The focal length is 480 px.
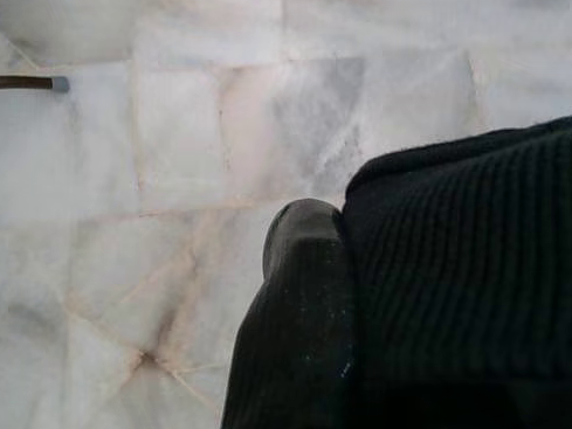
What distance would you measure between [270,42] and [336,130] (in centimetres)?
20.2

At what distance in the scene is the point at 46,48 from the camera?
33.31 inches

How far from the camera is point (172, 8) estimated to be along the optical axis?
84.5cm

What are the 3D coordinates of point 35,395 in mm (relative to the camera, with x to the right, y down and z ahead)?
(-352, 255, 699)

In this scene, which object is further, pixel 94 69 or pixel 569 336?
pixel 94 69

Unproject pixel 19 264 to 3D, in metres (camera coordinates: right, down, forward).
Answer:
(-0.411, 0.077, 0.755)

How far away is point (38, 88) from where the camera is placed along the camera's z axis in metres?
0.79

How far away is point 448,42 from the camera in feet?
2.59

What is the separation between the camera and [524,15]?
0.79 meters

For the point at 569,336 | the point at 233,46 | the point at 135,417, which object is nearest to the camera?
the point at 569,336

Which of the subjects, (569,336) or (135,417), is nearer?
(569,336)

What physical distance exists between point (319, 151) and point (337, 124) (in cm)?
5.6

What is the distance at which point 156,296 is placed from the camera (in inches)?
28.32

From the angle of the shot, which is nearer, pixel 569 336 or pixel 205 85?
pixel 569 336

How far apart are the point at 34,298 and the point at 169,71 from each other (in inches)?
16.52

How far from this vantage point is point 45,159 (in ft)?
2.63

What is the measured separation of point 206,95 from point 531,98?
0.55m

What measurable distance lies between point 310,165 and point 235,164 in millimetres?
120

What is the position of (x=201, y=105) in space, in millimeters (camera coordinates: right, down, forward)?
(-140, -184, 794)

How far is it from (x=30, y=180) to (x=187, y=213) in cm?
27.5

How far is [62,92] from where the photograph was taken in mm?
825

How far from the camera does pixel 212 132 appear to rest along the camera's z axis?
0.78 m

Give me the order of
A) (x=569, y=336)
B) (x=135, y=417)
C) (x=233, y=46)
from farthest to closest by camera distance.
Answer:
(x=233, y=46) > (x=135, y=417) > (x=569, y=336)
